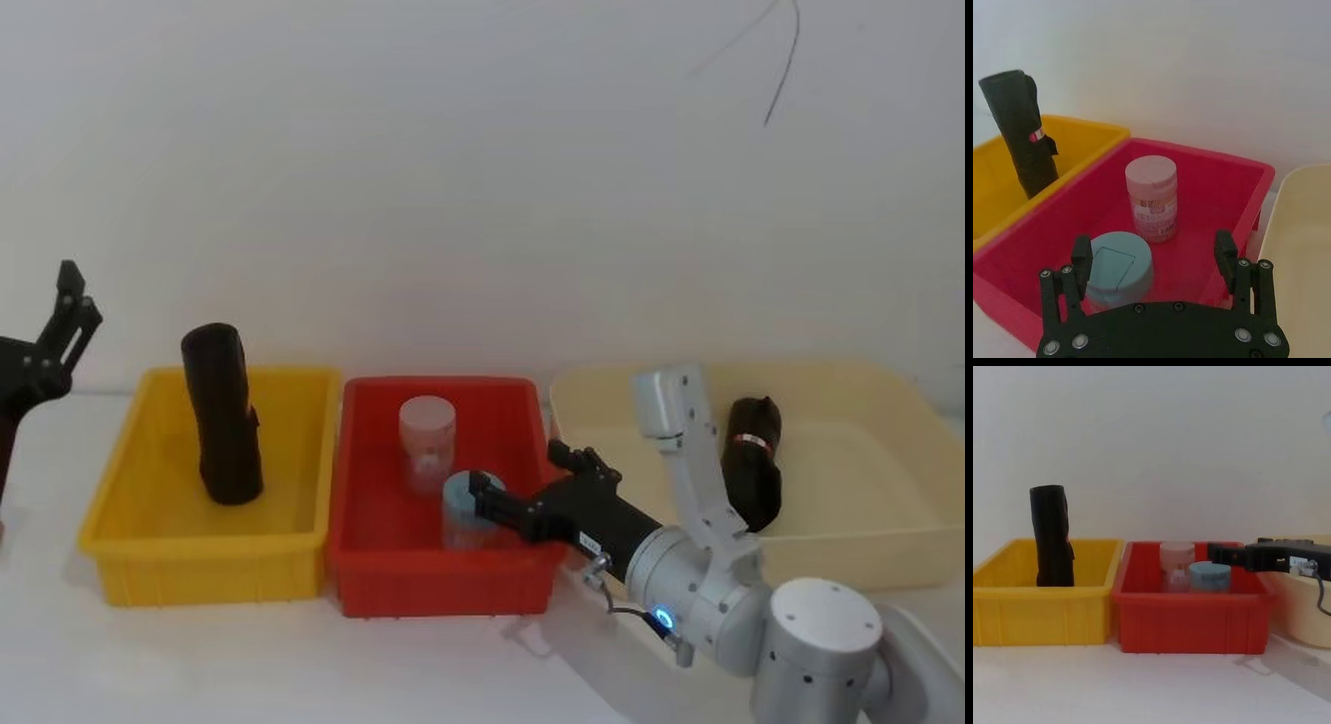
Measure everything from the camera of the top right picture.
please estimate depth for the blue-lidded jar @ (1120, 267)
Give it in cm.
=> 18.4
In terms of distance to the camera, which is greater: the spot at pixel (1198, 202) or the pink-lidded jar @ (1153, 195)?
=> spot at pixel (1198, 202)
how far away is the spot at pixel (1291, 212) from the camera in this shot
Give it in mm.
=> 295
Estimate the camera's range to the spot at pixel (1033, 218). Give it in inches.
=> 10.0
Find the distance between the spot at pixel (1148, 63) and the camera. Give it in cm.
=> 37.7
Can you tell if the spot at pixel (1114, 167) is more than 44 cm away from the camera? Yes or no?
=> no
